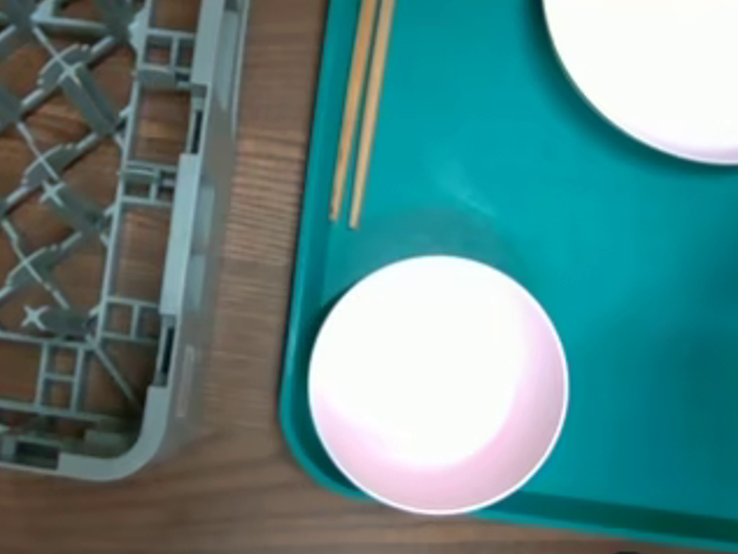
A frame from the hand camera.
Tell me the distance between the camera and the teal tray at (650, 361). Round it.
roughly 0.42 m

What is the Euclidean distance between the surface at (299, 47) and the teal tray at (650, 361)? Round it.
roughly 0.25 m

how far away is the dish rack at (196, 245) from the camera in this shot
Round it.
roughly 0.32 m

